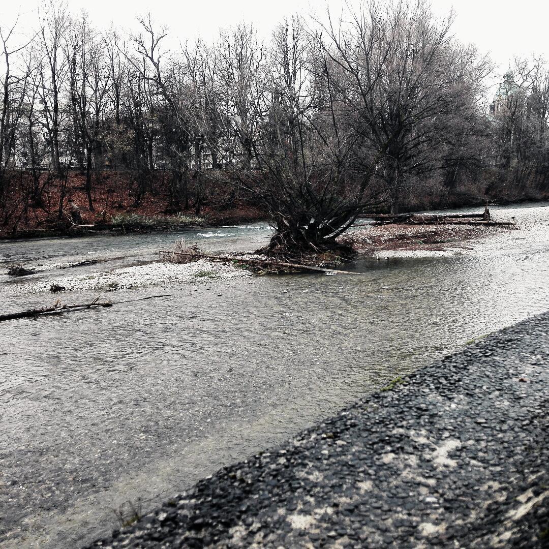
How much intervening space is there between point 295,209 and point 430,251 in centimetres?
452

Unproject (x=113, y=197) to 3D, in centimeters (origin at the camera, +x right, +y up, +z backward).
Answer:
(-1268, 601, -3562)

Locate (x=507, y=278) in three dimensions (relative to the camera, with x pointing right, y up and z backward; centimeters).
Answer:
(486, -8, -948)

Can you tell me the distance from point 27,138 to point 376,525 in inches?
1441

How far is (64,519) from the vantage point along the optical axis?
113 inches

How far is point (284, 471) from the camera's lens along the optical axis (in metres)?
3.13

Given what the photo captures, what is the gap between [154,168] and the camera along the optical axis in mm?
37688

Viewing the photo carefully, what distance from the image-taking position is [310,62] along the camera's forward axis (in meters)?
20.4

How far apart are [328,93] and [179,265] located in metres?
16.3

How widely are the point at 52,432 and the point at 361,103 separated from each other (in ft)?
77.3

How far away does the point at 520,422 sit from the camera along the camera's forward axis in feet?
11.6

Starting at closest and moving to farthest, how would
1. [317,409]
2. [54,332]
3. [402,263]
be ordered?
[317,409]
[54,332]
[402,263]

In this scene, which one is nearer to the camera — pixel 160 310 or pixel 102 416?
pixel 102 416

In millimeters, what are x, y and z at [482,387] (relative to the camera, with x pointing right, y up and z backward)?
(1910, -1033, -4160)

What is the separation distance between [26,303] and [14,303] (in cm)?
32

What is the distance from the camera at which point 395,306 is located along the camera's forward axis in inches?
302

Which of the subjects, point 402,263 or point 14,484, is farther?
point 402,263

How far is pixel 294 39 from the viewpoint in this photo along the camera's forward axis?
115ft

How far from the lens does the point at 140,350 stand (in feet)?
19.7

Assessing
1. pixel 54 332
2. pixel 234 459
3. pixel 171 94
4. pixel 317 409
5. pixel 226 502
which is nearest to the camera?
pixel 226 502

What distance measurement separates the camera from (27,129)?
32500mm

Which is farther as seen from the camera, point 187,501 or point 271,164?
point 271,164

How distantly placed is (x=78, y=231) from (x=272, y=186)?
16.4m
